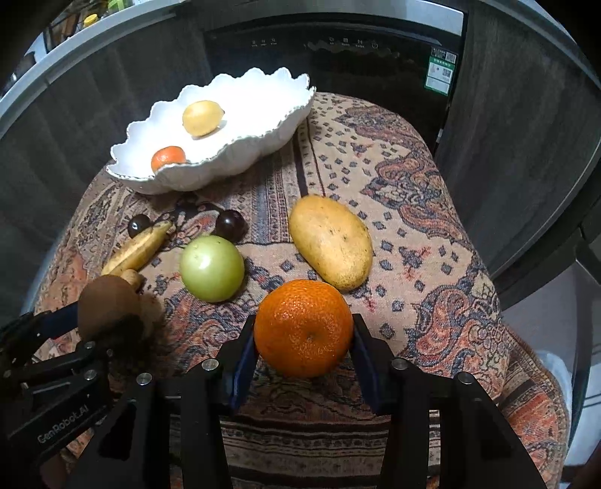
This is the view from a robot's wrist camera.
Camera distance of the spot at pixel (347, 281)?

Looking through the camera, the spot at pixel (347, 281) is about 14.6 centimeters away.

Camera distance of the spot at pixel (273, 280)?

Looking through the camera, the spot at pixel (273, 280) is about 17.5 centimeters away.

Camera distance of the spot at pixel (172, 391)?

Looking through the camera, the spot at pixel (172, 391) is about 6.2 centimeters away.

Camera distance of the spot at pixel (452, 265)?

Looking through the camera, the spot at pixel (452, 265) is about 16.6 centimeters away.

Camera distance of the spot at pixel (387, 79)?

Looking through the camera, the spot at pixel (387, 79) is about 30.9 centimeters away.

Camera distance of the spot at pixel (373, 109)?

Looking through the camera, the spot at pixel (373, 109) is about 31.0 centimeters away.

